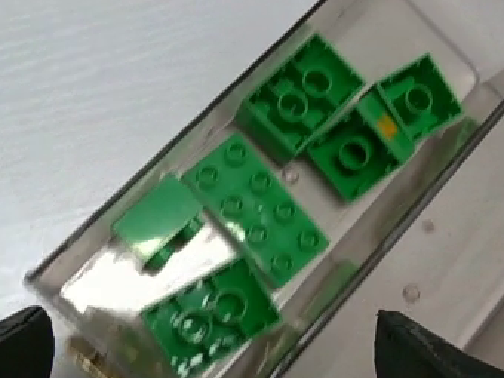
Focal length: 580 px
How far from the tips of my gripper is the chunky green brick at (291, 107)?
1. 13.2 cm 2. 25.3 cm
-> 1
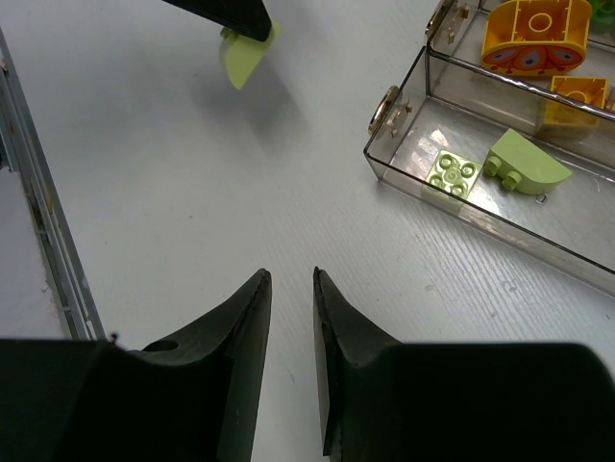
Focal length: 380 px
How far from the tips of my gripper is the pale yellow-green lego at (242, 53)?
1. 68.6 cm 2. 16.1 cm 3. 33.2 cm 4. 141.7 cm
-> 2
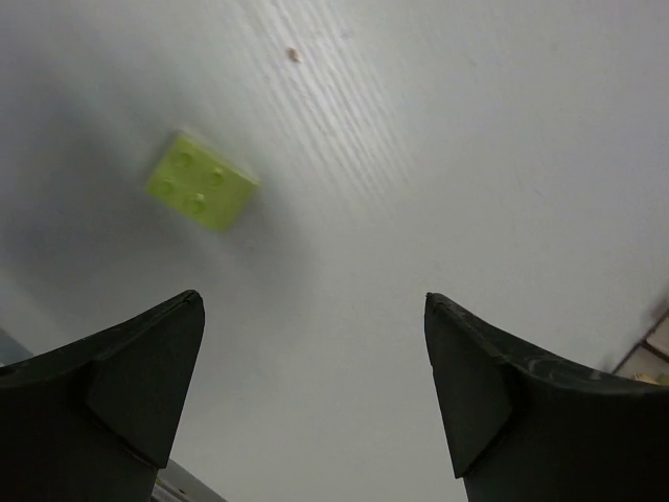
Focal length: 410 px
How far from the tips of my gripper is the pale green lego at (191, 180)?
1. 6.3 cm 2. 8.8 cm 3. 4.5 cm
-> 2
